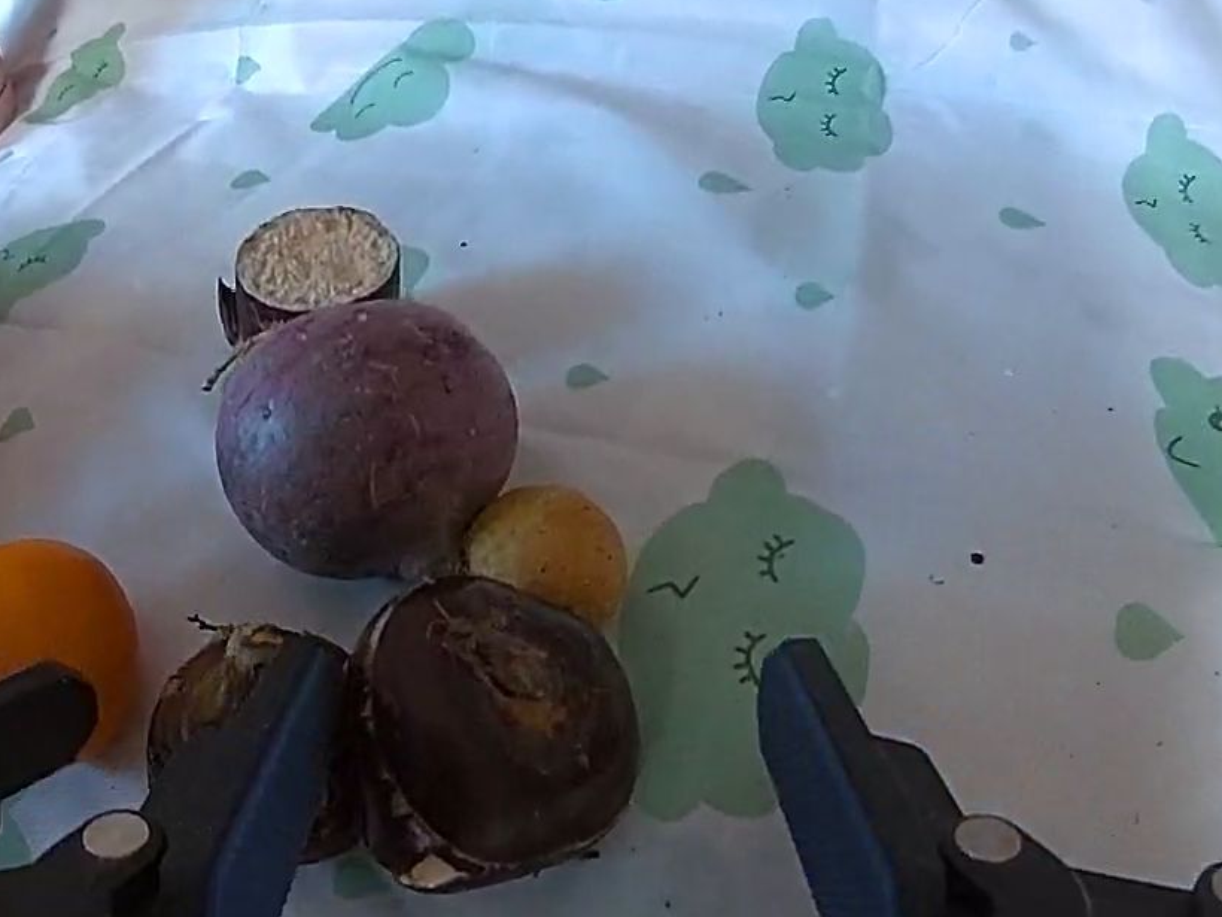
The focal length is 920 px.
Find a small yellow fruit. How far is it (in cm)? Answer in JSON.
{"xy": [549, 549], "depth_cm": 14.2}
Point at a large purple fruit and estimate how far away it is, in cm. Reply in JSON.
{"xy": [362, 437], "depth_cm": 13.6}
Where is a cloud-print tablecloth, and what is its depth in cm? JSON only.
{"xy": [981, 169], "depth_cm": 24.3}
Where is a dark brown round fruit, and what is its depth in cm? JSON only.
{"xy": [496, 728], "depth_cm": 10.9}
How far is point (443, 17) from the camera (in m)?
0.312
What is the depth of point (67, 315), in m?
0.234
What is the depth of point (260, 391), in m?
0.143
